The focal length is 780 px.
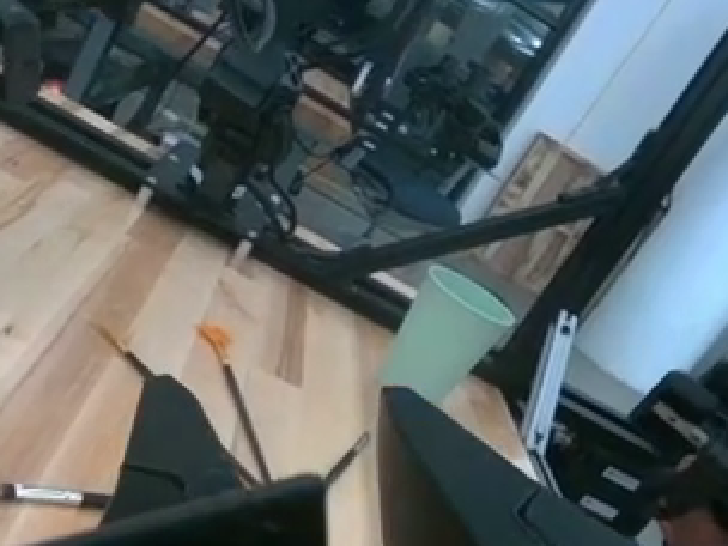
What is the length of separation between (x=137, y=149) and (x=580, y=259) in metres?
0.462

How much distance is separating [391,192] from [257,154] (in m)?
2.708

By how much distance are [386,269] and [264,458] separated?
41.0cm

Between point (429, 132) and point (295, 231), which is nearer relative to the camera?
point (295, 231)

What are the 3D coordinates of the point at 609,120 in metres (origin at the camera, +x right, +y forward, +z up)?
(1.224, 3.971, 0.762)

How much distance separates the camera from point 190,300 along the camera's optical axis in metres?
0.600

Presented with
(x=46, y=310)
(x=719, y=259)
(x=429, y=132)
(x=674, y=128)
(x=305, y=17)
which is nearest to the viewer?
(x=46, y=310)

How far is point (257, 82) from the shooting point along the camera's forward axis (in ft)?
2.304

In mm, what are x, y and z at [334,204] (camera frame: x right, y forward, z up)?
(-137, 3431, 300)

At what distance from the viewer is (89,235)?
1.968ft

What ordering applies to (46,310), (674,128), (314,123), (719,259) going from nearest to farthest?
(46,310) < (674,128) < (314,123) < (719,259)

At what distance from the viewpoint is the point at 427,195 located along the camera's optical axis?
3429 mm

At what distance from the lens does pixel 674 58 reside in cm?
386.1

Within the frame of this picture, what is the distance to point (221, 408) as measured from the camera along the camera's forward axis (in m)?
0.494

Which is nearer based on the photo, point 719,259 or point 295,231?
point 295,231

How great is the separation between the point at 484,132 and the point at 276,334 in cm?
142.1

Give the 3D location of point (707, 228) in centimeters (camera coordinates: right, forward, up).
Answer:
(166.7, 386.5, 21.5)

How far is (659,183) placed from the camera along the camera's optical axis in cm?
76.9

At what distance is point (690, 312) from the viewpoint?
3.944m

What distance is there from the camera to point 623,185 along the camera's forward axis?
77.2 centimetres

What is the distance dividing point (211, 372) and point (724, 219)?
149.72 inches
